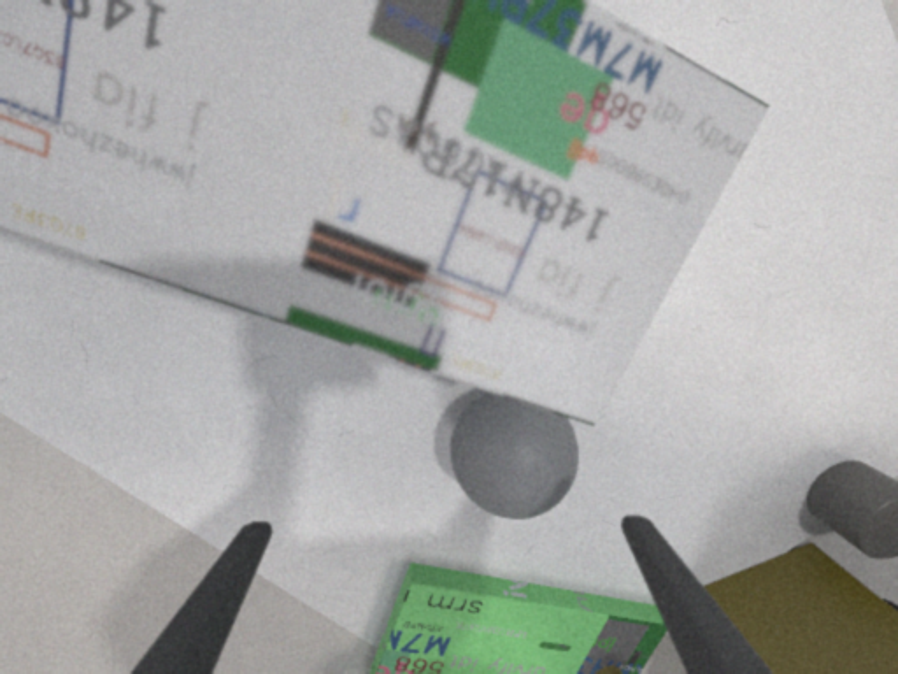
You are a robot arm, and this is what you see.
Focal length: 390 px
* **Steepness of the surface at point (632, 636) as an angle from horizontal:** 0 deg
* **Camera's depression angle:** 72 deg
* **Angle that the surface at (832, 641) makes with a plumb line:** 0 deg
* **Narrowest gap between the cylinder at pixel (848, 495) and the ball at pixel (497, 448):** 132 mm
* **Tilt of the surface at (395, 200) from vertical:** 90 deg
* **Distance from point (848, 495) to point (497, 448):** 167 mm
